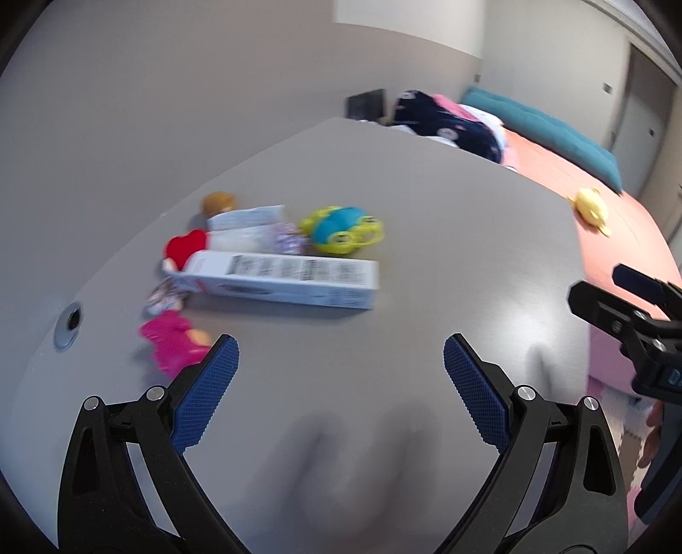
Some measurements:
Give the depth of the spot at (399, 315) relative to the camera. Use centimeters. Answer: 19.5 centimeters.
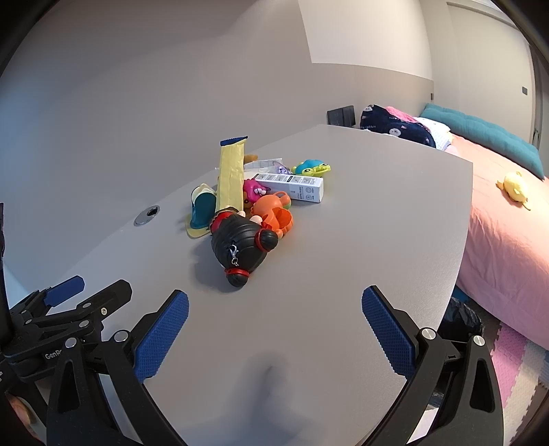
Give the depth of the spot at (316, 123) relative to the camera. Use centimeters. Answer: 62.0 centimeters.
